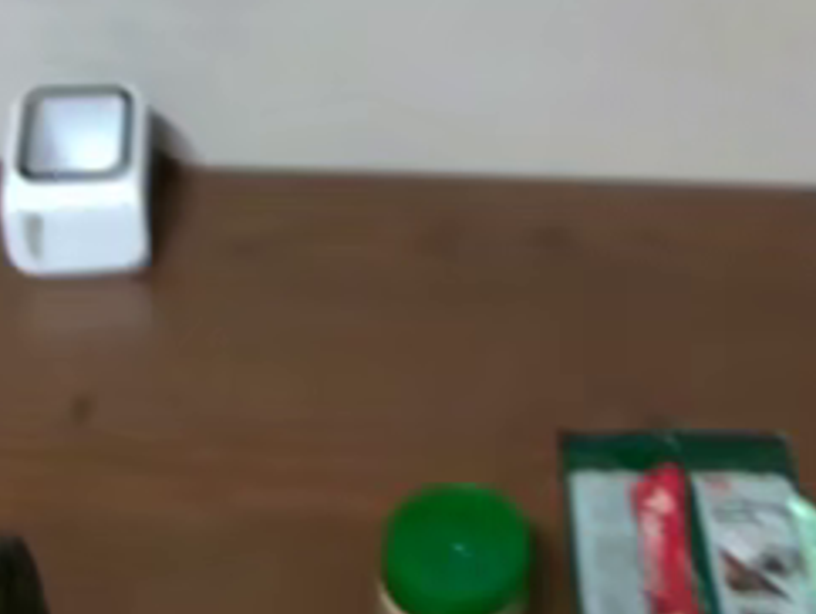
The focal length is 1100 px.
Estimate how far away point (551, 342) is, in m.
0.74
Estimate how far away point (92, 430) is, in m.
0.63
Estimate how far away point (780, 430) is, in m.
0.69
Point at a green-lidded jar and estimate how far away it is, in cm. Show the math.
Location: (460, 531)
Edge pixels: (382, 593), (524, 593)
Size in the image = 524 - 382 = 142 px
True size: about 6.2 cm
Depth = focal length * true size / size in the image = 1100 * 6.2 / 142 = 48.0 cm
